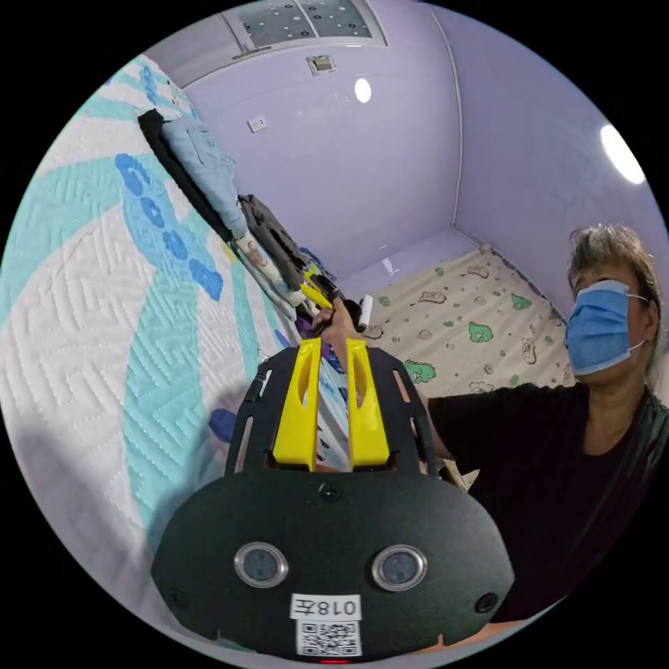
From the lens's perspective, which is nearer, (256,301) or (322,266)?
(256,301)

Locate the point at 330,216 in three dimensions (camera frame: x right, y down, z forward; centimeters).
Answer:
(-6.1, -123.5, 174.4)

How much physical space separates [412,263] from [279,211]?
175.0 centimetres

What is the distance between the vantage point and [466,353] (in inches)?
62.96

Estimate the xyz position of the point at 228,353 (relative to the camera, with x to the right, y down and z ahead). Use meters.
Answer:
(-0.153, 0.021, 0.252)

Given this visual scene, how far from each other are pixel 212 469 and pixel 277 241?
2.190 ft

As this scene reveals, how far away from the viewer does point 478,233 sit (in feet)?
7.061

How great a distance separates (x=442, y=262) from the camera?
83.76 inches

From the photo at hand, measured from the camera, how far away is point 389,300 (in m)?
2.057

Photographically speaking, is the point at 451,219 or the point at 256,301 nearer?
the point at 256,301

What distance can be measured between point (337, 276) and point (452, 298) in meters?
1.402

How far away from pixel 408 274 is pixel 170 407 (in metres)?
2.518

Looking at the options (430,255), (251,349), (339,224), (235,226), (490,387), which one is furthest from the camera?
(430,255)

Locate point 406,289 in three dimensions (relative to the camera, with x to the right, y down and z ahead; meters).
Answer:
(0.788, -0.558, 2.078)

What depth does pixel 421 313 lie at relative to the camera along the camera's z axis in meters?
1.884

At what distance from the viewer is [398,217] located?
2066mm

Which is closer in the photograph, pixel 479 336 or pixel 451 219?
pixel 479 336

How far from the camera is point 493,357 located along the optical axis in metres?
1.504

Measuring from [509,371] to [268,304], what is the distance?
2059 millimetres

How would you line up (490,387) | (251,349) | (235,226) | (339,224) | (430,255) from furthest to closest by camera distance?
(430,255) > (339,224) > (490,387) > (235,226) > (251,349)

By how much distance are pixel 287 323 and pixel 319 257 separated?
1.548m

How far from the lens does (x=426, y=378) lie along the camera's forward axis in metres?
1.605

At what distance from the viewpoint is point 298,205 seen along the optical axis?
1520 mm
